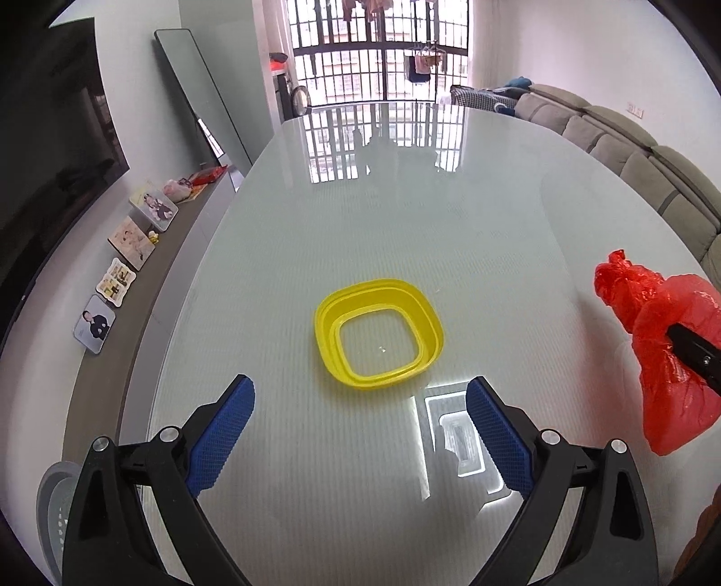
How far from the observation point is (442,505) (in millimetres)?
110

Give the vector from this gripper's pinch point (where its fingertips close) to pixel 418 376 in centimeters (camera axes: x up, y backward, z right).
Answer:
(-1.0, -3.0, 3.5)

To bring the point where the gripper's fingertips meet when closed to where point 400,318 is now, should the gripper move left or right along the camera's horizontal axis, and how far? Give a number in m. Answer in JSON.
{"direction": "right", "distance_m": 0.027}

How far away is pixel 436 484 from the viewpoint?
11.8 cm

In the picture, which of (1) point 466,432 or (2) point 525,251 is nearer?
(1) point 466,432

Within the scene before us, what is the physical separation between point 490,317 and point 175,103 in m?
1.972

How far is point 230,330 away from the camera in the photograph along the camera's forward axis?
7.49 inches

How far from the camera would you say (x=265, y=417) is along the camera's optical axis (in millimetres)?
148

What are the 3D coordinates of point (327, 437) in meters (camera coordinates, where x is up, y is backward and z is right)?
(-0.075, -0.139, -0.018)

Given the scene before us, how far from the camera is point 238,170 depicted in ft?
5.302

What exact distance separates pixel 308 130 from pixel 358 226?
0.417m

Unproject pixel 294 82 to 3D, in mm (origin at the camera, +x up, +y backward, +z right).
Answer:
(2450, -2302, -729)

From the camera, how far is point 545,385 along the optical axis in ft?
0.477

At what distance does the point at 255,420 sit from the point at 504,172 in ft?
1.429

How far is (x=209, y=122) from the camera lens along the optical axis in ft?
4.152

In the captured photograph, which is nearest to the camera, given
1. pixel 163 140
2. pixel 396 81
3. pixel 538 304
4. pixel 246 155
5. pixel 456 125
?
pixel 538 304

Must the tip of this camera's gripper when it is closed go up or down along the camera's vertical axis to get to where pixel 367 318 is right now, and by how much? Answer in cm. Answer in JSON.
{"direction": "up", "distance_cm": 2.4}

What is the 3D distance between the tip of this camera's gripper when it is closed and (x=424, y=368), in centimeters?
4.3

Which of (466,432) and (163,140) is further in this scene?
(163,140)

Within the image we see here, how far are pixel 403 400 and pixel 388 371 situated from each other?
0.020 meters

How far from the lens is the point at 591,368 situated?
147 mm

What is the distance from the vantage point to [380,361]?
16.5cm

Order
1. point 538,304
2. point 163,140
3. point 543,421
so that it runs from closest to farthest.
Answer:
point 543,421, point 538,304, point 163,140

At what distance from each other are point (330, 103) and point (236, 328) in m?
3.784

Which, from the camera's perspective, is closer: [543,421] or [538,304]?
[543,421]

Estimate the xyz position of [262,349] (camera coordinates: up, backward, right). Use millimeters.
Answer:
(-32, -178, -66)

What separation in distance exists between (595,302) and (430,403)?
18.6 cm
